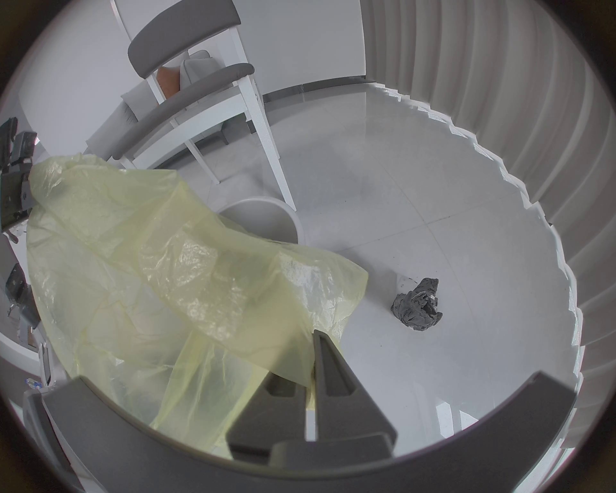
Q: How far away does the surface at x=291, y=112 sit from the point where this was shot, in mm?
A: About 1078 millimeters
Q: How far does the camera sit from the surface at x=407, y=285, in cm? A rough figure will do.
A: About 36 centimeters
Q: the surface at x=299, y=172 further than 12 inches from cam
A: Yes
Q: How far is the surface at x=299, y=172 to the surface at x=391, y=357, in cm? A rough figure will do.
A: About 72 centimeters
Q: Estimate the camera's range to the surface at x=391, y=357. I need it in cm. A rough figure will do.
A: About 33 centimeters
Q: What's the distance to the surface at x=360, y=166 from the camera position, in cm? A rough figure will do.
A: About 64 centimeters
